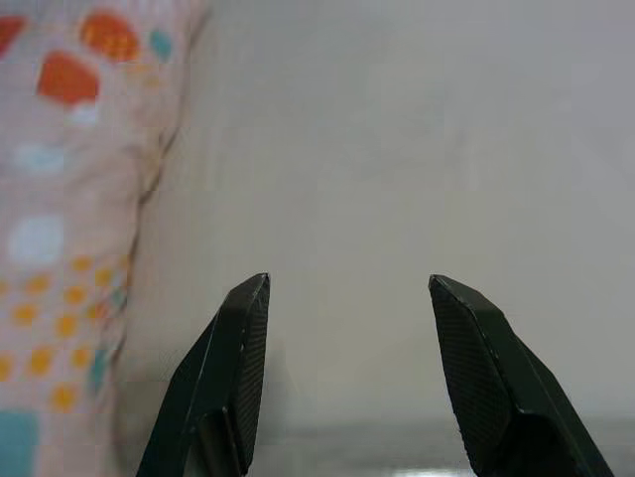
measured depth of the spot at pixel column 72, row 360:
259 mm
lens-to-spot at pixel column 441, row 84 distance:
458 mm
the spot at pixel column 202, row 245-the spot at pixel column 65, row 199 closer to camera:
the spot at pixel column 65, row 199
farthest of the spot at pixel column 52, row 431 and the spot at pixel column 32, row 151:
the spot at pixel column 32, row 151
